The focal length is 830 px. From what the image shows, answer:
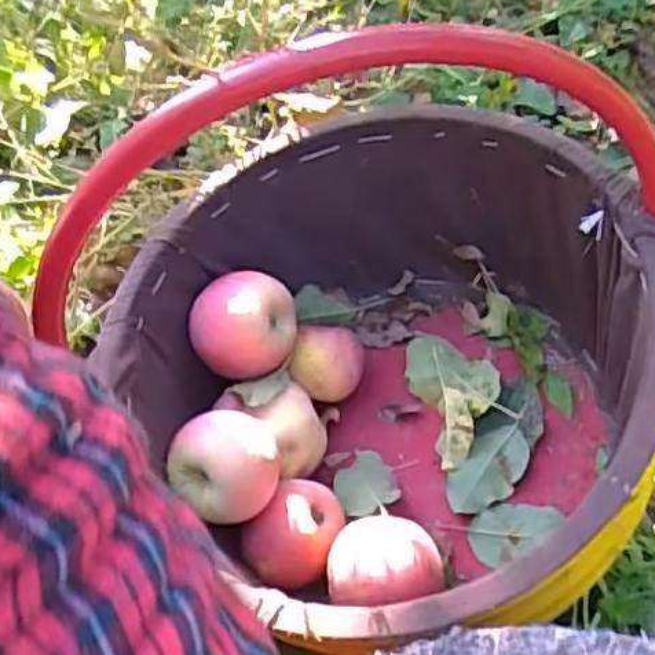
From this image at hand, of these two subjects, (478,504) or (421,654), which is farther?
(478,504)

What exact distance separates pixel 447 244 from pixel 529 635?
37.0 cm

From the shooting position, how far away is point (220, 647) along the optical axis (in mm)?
244

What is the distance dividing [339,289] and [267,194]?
11.6cm

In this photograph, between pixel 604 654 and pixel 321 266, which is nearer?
pixel 604 654

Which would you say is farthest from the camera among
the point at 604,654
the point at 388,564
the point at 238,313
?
the point at 238,313

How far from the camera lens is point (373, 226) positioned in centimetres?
70.2

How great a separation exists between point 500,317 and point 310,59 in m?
0.38

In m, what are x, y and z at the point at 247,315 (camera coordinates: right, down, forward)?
(-0.059, -0.009, 0.620)

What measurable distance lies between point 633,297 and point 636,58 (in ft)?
2.09

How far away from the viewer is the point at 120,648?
0.22m

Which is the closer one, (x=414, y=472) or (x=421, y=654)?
(x=421, y=654)

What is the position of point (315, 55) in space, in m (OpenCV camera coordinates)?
(-0.005, -0.125, 0.378)

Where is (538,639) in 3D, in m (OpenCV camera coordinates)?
(0.101, 0.148, 0.402)

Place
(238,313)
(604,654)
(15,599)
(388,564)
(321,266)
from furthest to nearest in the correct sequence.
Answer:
1. (321,266)
2. (238,313)
3. (388,564)
4. (604,654)
5. (15,599)

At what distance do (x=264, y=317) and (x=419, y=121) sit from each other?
191mm

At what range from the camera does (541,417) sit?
653 mm

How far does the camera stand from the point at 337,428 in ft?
2.29

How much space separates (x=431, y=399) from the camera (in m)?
0.68

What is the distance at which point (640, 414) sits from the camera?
447 mm

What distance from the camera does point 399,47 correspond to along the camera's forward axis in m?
0.38

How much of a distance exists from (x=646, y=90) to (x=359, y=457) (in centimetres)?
67.1

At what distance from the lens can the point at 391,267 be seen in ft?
2.39
